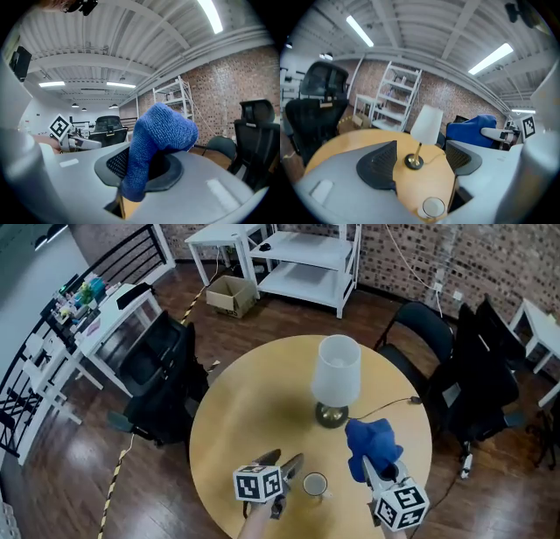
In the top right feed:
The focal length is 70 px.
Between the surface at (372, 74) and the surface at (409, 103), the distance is 238.5 cm.
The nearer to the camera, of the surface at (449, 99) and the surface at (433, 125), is the surface at (433, 125).
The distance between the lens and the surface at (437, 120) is 31.8 cm.
